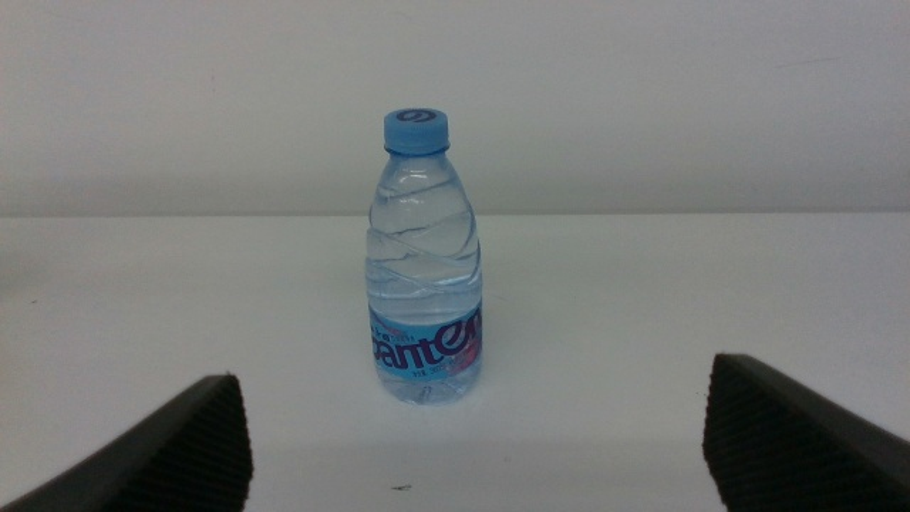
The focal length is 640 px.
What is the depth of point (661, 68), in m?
0.561
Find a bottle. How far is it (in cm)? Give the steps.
Pixel: (424, 282)
Endpoints: (423, 108), (423, 403)
Apparent size = 403 − 108 = 295 px
Actual size ≈ 16.1 cm
Distance = focal length × actual size ÷ apparent size = 640 × 16.1 ÷ 295 = 34.9 cm
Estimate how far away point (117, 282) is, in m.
0.495
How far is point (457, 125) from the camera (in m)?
0.588
